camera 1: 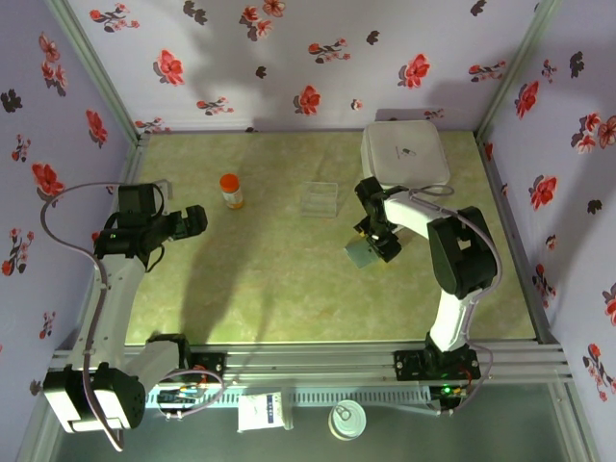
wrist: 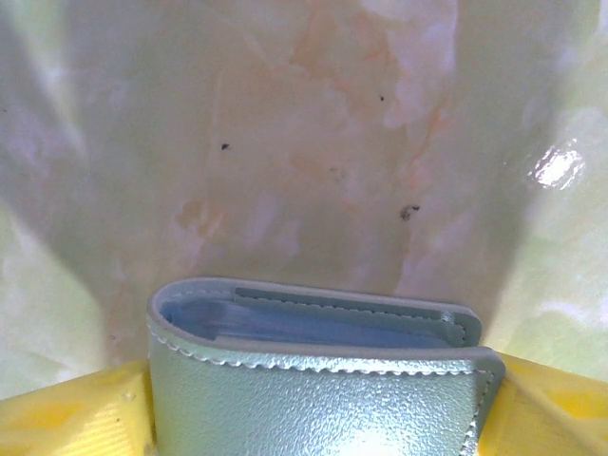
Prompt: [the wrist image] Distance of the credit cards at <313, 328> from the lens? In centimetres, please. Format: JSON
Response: {"value_cm": 8.4}

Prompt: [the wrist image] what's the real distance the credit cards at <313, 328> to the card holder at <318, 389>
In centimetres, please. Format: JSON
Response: {"value_cm": 2.0}

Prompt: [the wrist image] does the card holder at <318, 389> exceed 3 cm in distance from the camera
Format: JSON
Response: {"value": true}

